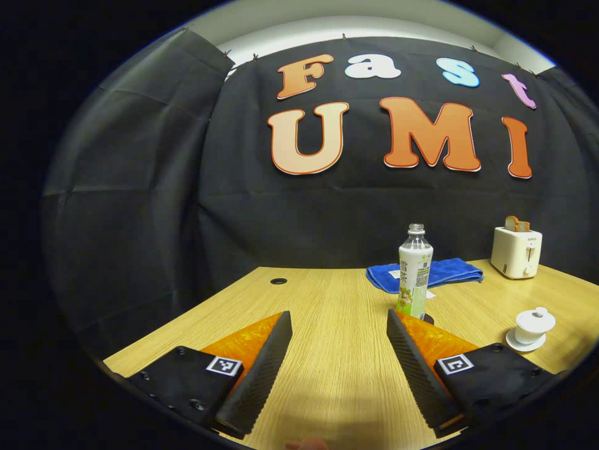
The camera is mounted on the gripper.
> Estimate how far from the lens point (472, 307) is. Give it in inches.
I'd estimate 11.8 inches.
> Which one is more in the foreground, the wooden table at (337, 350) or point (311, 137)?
I'd say the wooden table at (337, 350).
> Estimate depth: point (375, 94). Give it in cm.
Close to 61.1 centimeters.
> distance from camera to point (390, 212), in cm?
65.1 centimeters, roughly.
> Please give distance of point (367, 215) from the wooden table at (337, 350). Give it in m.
I'd say 0.523 meters.
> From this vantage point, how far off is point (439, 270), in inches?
About 20.1 inches.
